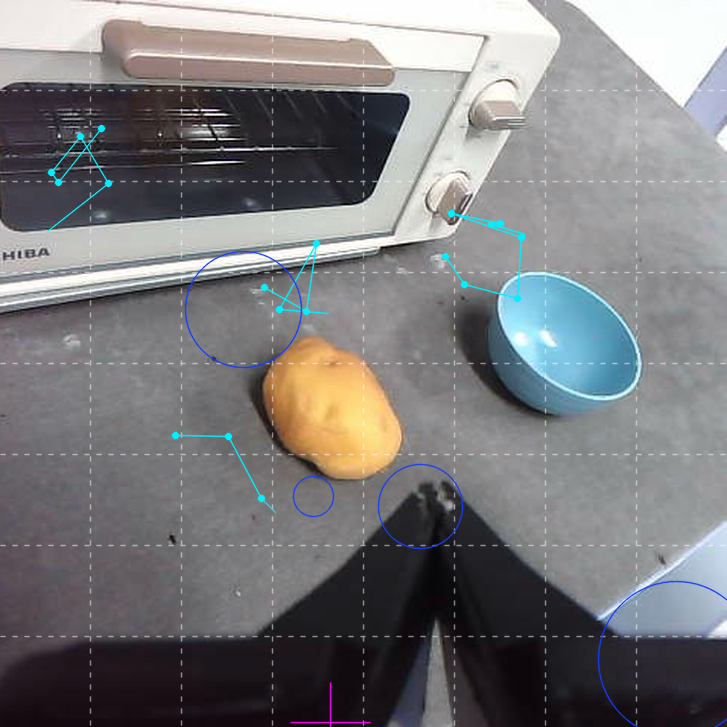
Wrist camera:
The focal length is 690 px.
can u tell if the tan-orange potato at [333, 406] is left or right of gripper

The answer is left.

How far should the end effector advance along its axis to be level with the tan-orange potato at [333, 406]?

Close to 0.256 metres.

